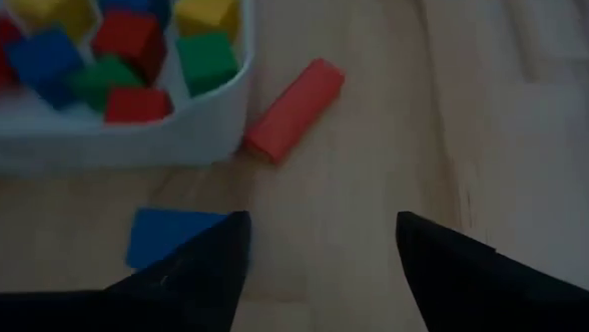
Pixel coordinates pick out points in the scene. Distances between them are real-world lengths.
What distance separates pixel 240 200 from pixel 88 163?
9.0cm

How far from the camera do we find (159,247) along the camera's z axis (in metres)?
0.166

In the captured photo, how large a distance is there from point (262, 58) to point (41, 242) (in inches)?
7.01

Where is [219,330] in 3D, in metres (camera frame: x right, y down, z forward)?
(-0.018, 0.040, 0.079)

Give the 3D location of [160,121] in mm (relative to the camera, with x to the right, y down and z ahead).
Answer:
(-60, -20, 147)

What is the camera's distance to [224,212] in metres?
0.193

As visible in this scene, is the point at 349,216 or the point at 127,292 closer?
the point at 127,292

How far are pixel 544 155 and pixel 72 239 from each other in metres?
0.305

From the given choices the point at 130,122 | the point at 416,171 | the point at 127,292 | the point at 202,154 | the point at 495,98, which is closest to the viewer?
the point at 127,292

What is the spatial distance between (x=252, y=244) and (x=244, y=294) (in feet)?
0.090

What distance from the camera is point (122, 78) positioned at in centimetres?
18.3

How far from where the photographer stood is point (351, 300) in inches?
7.08

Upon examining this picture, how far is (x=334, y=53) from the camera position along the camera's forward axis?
244 mm

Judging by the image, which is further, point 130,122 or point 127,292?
point 130,122

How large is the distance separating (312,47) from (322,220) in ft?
0.427

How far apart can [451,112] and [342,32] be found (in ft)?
0.332

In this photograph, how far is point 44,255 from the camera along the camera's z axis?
6.96 inches

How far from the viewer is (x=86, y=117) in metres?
0.207

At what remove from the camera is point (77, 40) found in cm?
21.7

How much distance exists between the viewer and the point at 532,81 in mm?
248

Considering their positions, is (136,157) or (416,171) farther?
(416,171)

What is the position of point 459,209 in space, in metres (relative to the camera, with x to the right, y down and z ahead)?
(0.104, 0.027, 0.205)

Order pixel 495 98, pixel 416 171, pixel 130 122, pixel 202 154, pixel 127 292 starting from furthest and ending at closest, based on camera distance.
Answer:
pixel 495 98
pixel 416 171
pixel 202 154
pixel 130 122
pixel 127 292
